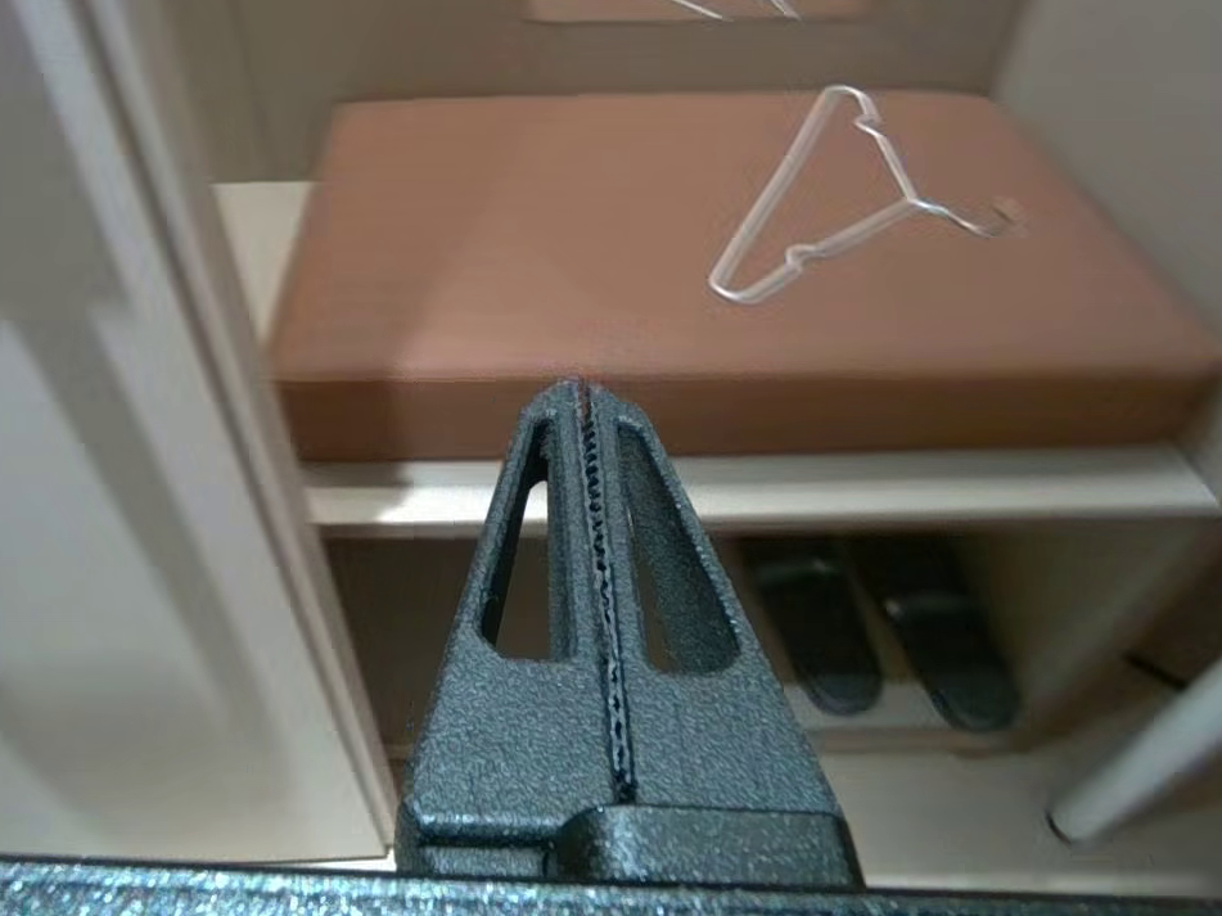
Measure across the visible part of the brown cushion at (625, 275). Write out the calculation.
Actual size ≈ 66.8 cm
Endpoints: (287, 281), (1151, 267)
Size in pixels = sqrt((1151 - 287)^2 + (281 - 267)^2) = 864 px
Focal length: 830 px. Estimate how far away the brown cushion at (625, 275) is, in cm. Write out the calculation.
Distance from the camera = focal length * actual size / size in pixels = 830 * 66.8 / 864 = 64.2 cm
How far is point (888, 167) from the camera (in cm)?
73.4
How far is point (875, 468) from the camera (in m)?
0.61
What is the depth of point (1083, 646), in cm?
74.8
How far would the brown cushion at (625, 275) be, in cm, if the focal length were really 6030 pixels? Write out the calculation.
Distance from the camera = focal length * actual size / size in pixels = 6030 * 66.8 / 864 = 466.2 cm
